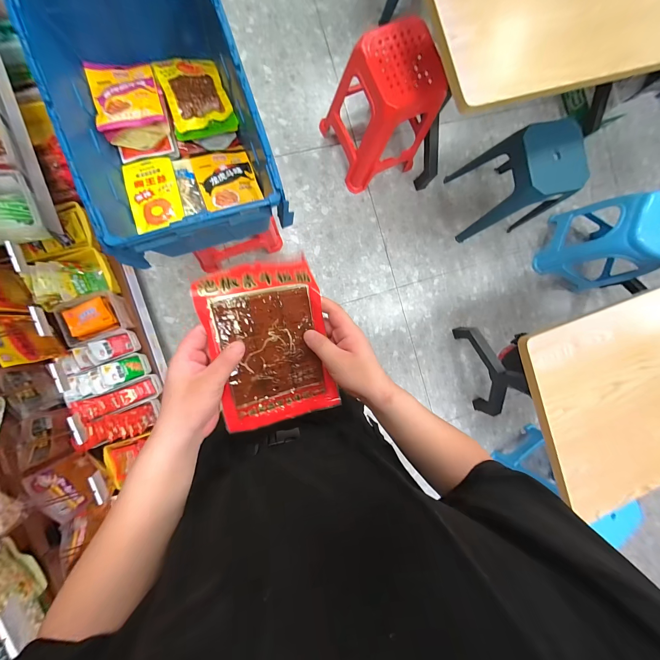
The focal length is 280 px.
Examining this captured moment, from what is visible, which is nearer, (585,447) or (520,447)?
(585,447)

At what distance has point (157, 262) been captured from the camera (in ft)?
4.297

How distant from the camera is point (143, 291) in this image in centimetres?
131.4

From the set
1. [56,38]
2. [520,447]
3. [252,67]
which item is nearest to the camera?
[56,38]

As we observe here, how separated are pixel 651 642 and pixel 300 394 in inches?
13.52

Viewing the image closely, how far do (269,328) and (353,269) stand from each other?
114.8cm

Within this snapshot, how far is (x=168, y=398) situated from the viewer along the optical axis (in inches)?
12.30

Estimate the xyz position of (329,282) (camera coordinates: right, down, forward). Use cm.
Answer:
(-0.5, -25.0, 145.0)

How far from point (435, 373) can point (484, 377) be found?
286mm

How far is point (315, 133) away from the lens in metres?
1.416

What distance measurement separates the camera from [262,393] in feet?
1.223

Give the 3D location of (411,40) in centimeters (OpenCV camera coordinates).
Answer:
(29.7, -105.4, 101.2)

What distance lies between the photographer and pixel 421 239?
150.5 cm

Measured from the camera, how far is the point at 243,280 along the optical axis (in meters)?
0.359

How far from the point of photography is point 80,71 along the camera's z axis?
2.376 ft

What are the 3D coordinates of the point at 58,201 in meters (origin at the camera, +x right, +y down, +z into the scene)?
(-0.984, -0.464, 1.004)

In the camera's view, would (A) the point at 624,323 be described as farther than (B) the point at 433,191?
No

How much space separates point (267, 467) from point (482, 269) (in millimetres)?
1617

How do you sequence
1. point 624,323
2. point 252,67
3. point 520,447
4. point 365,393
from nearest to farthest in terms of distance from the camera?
point 365,393, point 624,323, point 252,67, point 520,447

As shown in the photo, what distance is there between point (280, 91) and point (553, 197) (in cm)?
138.5

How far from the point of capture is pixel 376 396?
35.3cm

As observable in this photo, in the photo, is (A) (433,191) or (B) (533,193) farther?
(A) (433,191)

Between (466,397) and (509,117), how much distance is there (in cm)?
160.1
